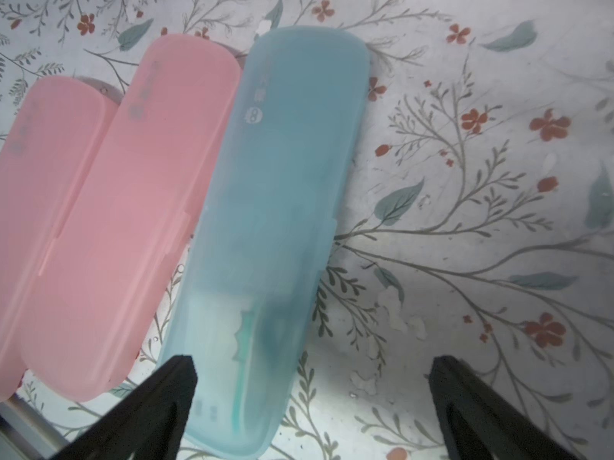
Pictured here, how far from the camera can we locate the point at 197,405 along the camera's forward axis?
137 mm

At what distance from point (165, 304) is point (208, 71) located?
142 mm

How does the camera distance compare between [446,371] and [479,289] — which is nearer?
[446,371]

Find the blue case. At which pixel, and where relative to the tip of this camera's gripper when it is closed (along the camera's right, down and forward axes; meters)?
(278, 207), offset (-0.018, -0.061, 0.045)

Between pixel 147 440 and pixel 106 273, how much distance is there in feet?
0.365

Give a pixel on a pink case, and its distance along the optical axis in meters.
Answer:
(137, 223), 0.159 meters

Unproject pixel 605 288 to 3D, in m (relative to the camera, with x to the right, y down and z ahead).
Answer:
(0.141, 0.026, 0.119)

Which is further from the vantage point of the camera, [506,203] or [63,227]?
[63,227]

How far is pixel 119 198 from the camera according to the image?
0.538 feet

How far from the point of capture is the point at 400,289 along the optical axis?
13.9 cm

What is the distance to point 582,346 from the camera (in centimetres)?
11.9

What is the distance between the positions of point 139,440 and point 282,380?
0.069m

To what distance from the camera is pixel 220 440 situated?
0.432ft

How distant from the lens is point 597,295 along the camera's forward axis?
11.9cm

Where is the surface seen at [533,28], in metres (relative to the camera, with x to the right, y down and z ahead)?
(0.127, -0.105, 0.140)

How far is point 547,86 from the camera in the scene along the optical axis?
0.442 feet

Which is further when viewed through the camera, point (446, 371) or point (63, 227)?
point (63, 227)

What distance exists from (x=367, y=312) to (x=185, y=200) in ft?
0.402

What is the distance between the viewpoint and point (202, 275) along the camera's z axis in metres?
0.144
